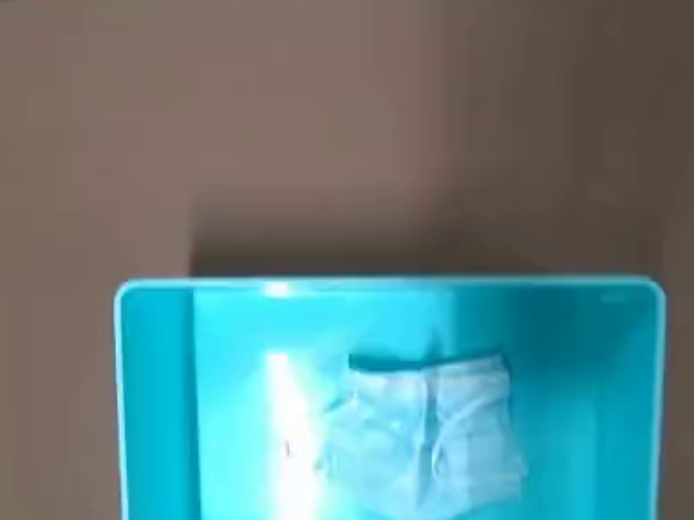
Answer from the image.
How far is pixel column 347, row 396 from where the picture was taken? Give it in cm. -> 50.8
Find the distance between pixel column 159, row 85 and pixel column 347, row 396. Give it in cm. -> 26.4
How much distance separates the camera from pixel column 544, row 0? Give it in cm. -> 49.8
